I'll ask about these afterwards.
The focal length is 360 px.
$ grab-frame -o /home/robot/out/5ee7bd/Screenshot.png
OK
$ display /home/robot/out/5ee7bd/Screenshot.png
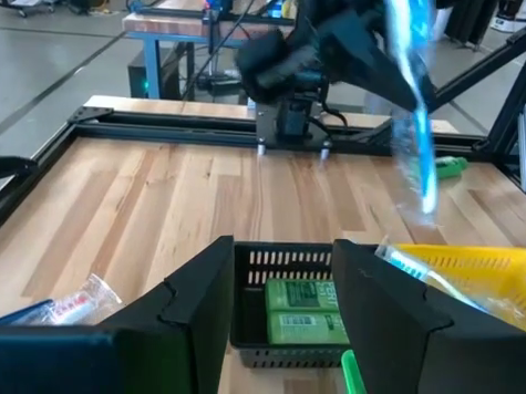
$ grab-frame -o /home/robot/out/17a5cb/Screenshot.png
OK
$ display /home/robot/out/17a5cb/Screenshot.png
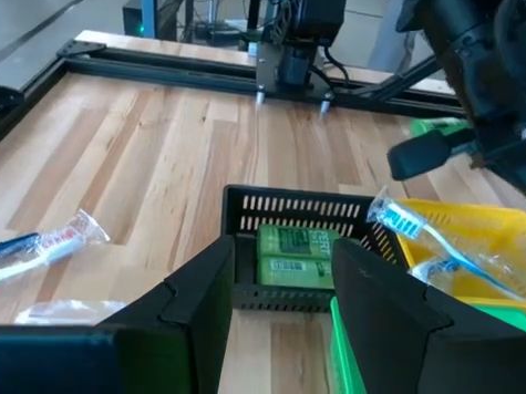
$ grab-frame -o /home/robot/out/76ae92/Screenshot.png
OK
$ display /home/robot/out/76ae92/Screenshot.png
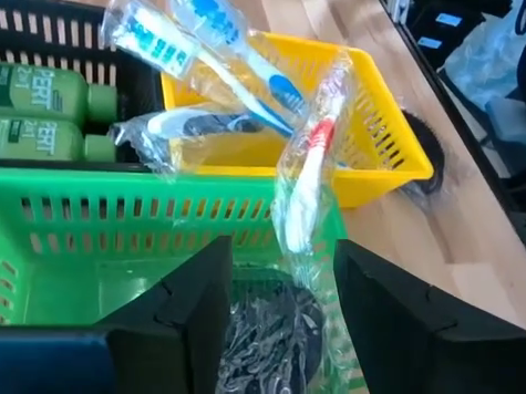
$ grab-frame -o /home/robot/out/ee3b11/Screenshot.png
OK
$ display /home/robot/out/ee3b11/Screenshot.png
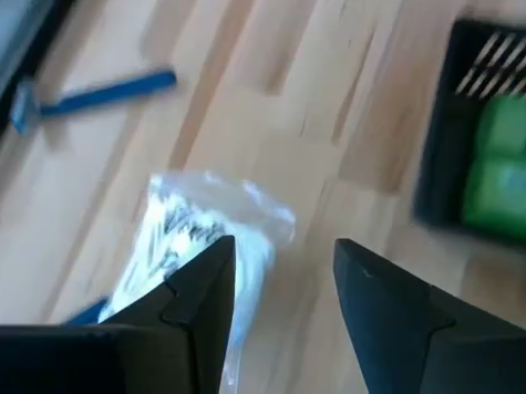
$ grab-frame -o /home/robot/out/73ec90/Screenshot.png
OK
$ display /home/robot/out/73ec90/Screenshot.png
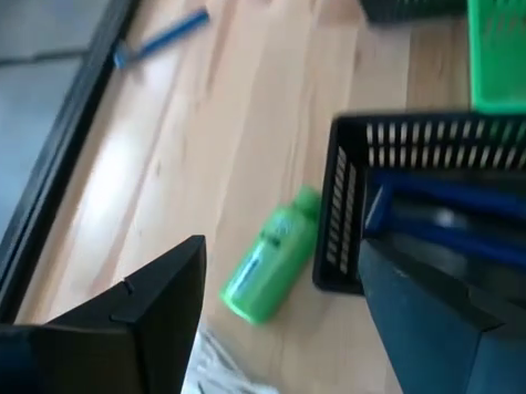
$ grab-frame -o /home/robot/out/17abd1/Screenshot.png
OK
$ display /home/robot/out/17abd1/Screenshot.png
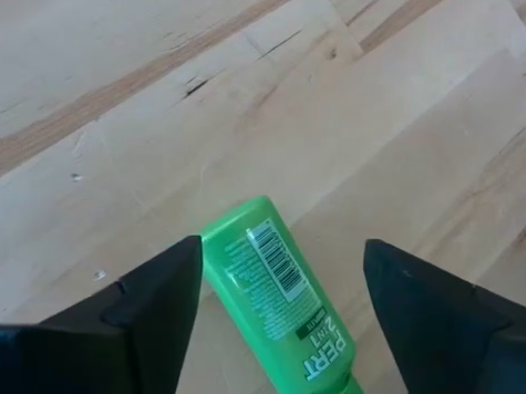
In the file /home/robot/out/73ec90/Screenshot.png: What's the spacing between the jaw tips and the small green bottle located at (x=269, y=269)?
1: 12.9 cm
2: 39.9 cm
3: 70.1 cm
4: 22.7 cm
1: 12.9 cm

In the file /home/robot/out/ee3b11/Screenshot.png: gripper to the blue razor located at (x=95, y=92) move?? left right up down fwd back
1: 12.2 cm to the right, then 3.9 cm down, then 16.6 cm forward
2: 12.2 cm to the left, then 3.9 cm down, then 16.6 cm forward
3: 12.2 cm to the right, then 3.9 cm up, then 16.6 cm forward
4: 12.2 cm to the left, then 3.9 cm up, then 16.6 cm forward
4: 12.2 cm to the left, then 3.9 cm up, then 16.6 cm forward

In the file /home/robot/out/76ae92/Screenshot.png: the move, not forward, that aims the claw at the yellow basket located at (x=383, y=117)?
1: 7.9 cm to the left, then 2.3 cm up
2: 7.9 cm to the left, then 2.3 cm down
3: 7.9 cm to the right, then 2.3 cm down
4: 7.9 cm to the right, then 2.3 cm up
4: 7.9 cm to the right, then 2.3 cm up

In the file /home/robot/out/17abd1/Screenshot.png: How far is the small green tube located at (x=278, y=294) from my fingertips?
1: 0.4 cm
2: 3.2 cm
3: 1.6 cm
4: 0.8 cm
2: 3.2 cm

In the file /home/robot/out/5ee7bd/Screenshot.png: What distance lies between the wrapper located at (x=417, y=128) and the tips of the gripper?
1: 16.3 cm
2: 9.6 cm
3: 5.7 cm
1: 16.3 cm

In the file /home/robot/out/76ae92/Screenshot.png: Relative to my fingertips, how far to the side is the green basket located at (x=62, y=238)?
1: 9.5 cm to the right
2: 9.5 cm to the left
2: 9.5 cm to the left

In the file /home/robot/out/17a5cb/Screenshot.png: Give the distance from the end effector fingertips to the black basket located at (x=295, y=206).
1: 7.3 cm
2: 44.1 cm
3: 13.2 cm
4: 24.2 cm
4: 24.2 cm

